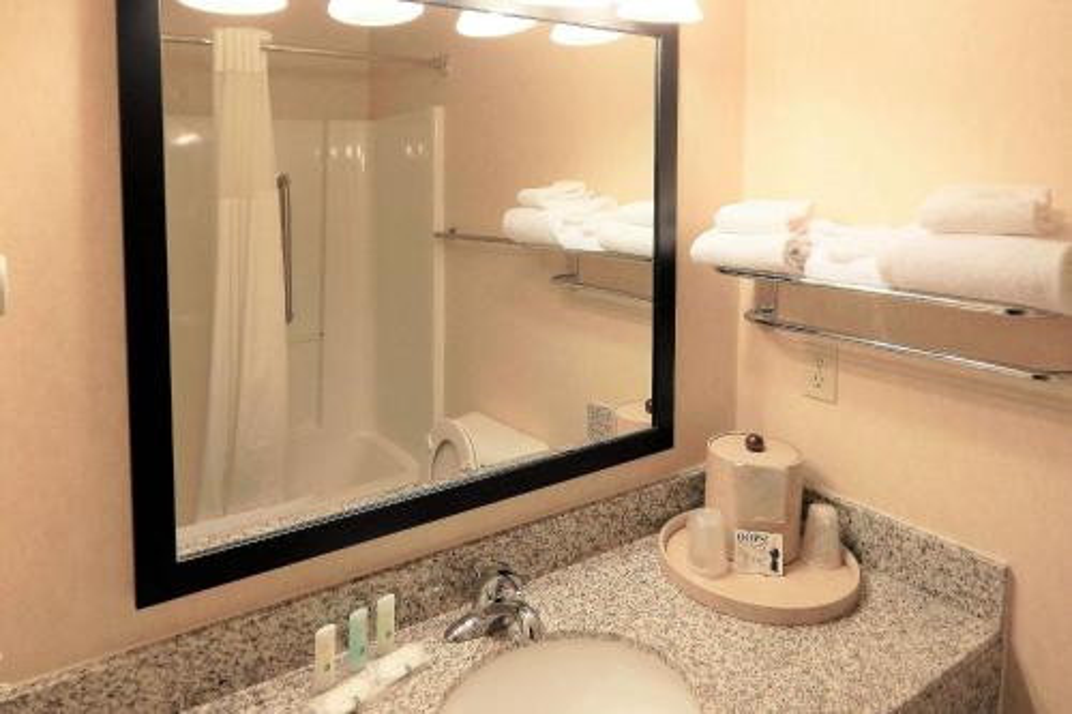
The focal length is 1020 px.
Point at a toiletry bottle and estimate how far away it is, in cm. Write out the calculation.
Pixel: (324, 657)
Endpoints: (320, 691), (329, 625)
Span in the image = sqrt((329 - 320)^2 + (691 - 625)^2) = 67 px
Real span ≈ 8.8 cm
Distance from the camera = focal length * real span / span in the image = 1020 * 8.8 / 67 = 134.0 cm
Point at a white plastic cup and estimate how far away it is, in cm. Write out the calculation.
Pixel: (708, 543)
Endpoints: (704, 509), (710, 575)
Span in the image = sqrt((710 - 704)^2 + (575 - 509)^2) = 66 px
Real span ≈ 10.7 cm
Distance from the camera = focal length * real span / span in the image = 1020 * 10.7 / 66 = 165.4 cm
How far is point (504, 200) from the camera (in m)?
1.668
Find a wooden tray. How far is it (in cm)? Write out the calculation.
Pixel: (762, 590)
Endpoints: (663, 564), (854, 605)
Span in the image = sqrt((854 - 663)^2 + (605 - 564)^2) = 195 px
Real span ≈ 30.3 cm
Distance from the camera = focal length * real span / span in the image = 1020 * 30.3 / 195 = 158.5 cm
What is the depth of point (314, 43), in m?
1.424
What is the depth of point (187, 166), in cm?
130.7
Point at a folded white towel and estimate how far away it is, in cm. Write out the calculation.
Pixel: (989, 211)
Endpoints: (920, 211), (1051, 211)
Span in the image = 1051 - 920 = 131 px
Real span ≈ 17.2 cm
Distance from the camera = focal length * real span / span in the image = 1020 * 17.2 / 131 = 133.9 cm
